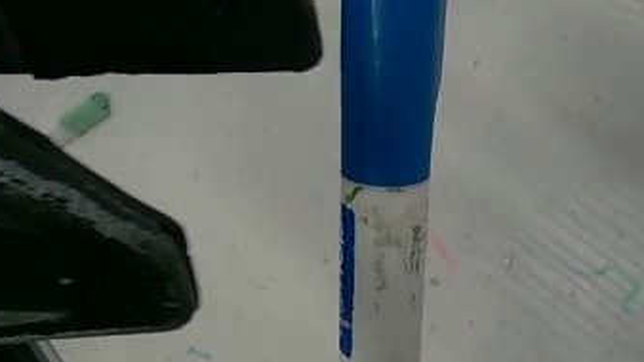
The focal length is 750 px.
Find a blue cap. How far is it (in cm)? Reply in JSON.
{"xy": [393, 16], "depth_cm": 10.9}
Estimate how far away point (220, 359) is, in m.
0.328
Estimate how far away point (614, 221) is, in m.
0.218
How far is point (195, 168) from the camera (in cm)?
33.2
